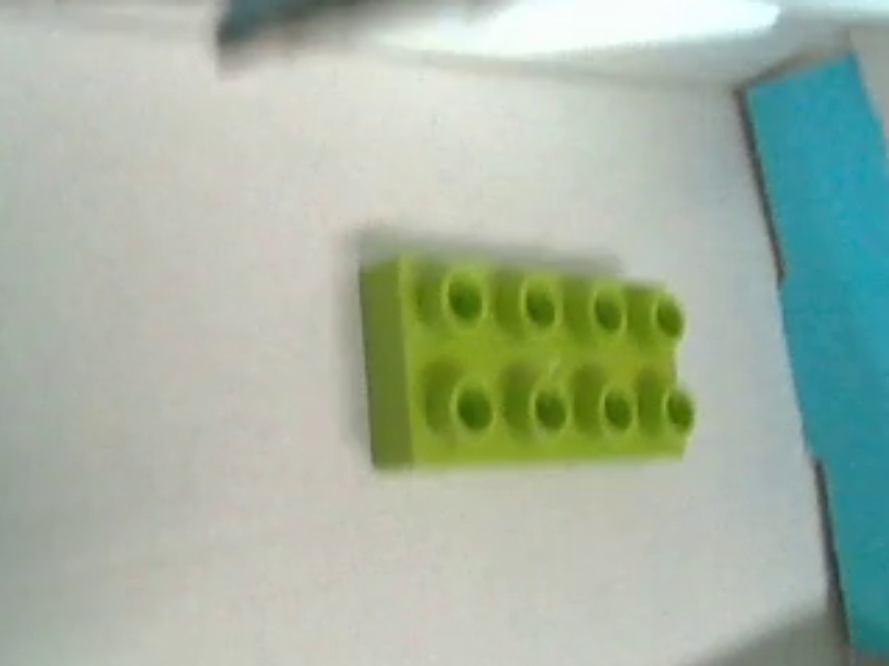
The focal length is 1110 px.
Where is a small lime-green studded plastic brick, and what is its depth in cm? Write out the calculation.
Pixel: (500, 363)
Edge pixels: (525, 269), (532, 461)
Size in the image = sqrt((532 - 525)^2 + (461 - 269)^2) = 192 px
Physical size: about 3.1 cm
Distance from the camera = focal length * physical size / size in the image = 1110 * 3.1 / 192 = 17.9 cm
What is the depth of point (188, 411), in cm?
15.3
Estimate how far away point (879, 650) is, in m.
0.241
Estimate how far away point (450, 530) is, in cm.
17.7
